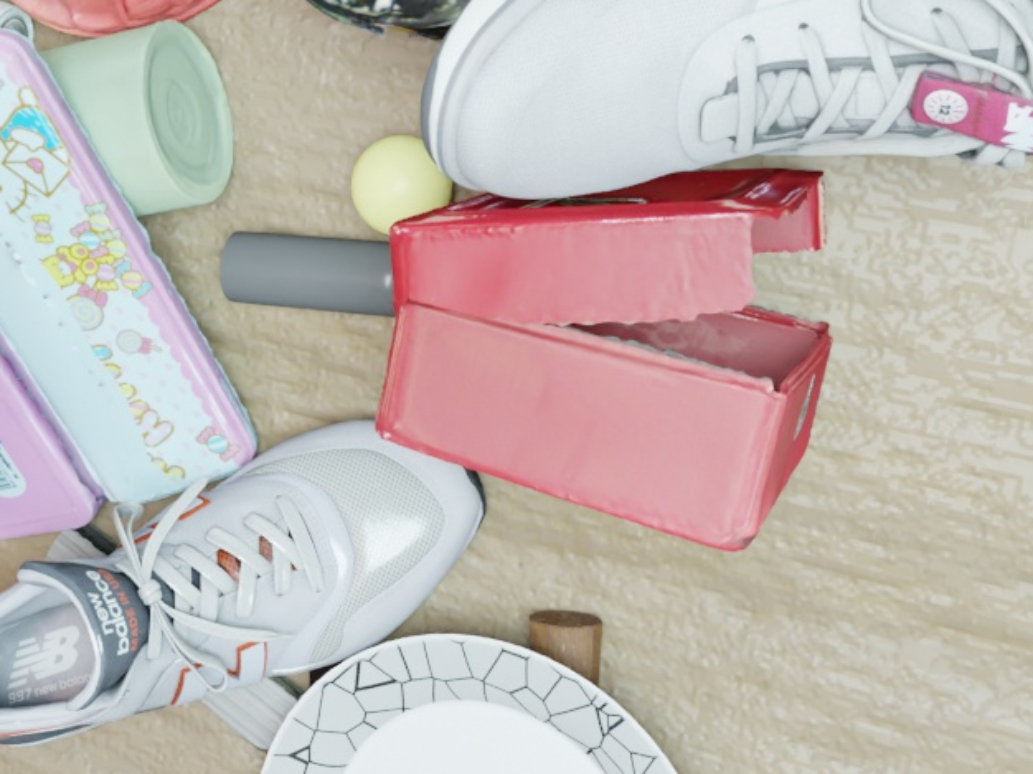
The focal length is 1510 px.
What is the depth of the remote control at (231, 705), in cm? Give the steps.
Opposite edges: (54, 540), (282, 723)
True size parallel to the image plane ≈ 12.7 cm
Size in the image = √((282 − 54)² + (723 − 540)²) = 292 px
Distance = focal length × true size / size in the image = 1510 × 12.7 / 292 = 65.7 cm
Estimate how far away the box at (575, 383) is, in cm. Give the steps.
Opposite edges: (388, 352), (831, 352)
True size parallel to the image plane ≈ 14.9 cm
Size in the image = 831 − 388 = 443 px
Distance = focal length × true size / size in the image = 1510 × 14.9 / 443 = 50.8 cm
